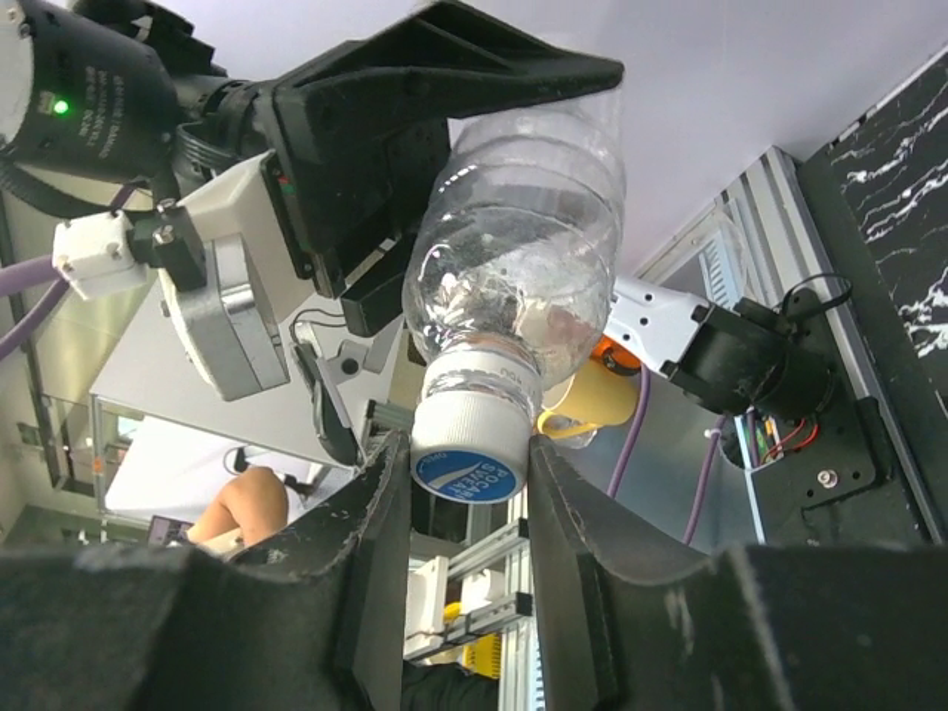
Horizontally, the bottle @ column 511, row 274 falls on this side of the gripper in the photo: right
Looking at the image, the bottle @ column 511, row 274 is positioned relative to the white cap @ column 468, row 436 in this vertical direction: up.
